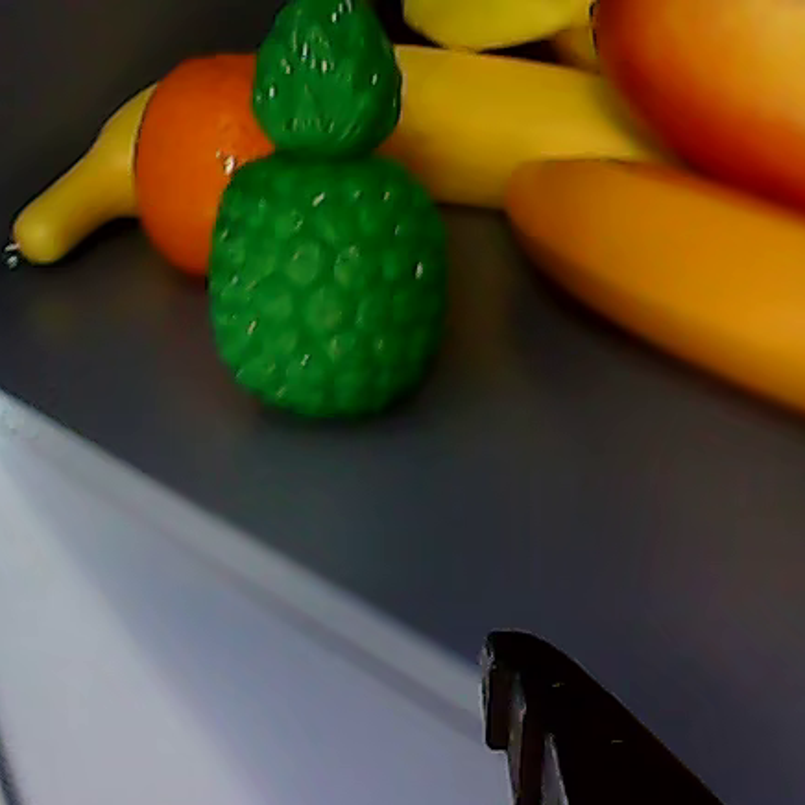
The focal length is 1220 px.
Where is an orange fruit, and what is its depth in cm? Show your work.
Position in the image: (185, 159)
Opposite edges: (150, 235), (250, 54)
Span in the image = sqrt((250 - 150)**2 + (235 - 54)**2) = 207 px
Real span ~ 4.3 cm
Depth = focal length * real span / span in the image = 1220 * 4.3 / 207 = 25.3 cm
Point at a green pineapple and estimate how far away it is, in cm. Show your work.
Position in the image: (325, 276)
Opposite edges: (218, 209), (436, 209)
Span in the image = 436 - 218 = 218 px
Real span ~ 3.5 cm
Depth = focal length * real span / span in the image = 1220 * 3.5 / 218 = 19.6 cm
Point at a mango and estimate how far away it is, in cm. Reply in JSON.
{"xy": [776, 91], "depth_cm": 18.5}
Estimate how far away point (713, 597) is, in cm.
16.4
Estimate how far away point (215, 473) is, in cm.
20.4
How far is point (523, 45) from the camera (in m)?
0.272
